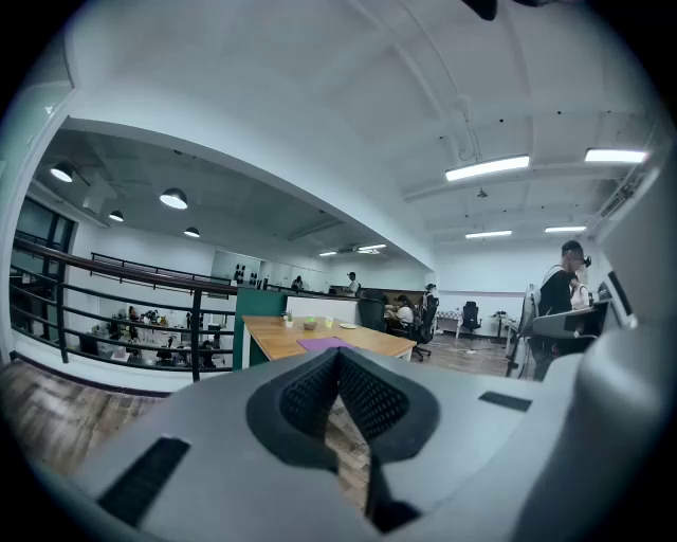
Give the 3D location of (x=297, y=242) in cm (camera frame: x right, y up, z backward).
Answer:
(-158.2, 110.3, -634.2)

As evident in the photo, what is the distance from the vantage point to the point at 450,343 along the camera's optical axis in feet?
11.335

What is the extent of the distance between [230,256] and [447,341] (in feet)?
25.708

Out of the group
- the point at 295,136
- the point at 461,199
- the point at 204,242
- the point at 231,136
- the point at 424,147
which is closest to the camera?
the point at 231,136

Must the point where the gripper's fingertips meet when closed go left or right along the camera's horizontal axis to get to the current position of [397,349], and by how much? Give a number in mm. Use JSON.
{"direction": "right", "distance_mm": 375}

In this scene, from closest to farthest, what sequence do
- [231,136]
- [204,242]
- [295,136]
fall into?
[231,136] → [295,136] → [204,242]

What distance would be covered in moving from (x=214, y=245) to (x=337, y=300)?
5.278 m

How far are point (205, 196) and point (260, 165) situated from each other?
3989 millimetres

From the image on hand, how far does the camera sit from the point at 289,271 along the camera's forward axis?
241.87 inches

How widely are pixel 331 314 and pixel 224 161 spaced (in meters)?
2.019

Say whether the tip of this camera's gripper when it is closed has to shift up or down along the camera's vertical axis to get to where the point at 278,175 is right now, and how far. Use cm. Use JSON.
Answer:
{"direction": "up", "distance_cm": 105.4}

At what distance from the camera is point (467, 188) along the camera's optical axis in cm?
275.7

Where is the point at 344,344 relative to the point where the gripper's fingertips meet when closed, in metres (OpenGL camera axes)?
(0.040, -0.407, -0.817)

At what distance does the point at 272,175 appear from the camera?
1450 millimetres

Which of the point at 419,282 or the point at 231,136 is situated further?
the point at 419,282

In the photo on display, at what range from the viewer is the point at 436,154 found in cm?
224.0

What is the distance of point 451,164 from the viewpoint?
7.693 feet

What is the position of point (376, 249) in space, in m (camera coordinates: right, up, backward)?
(1.528, 0.801, -6.036)

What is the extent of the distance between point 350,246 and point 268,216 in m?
3.324

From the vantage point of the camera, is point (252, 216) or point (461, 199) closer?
point (461, 199)

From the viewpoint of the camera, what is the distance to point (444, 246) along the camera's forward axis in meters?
5.099

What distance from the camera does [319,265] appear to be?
6576 mm

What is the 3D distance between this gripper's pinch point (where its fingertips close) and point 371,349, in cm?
89.6

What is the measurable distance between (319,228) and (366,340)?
4.723 m

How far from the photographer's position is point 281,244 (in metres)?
6.126

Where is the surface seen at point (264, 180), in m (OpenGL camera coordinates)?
(-0.784, 0.982, -1.528)

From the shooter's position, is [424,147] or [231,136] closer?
[231,136]
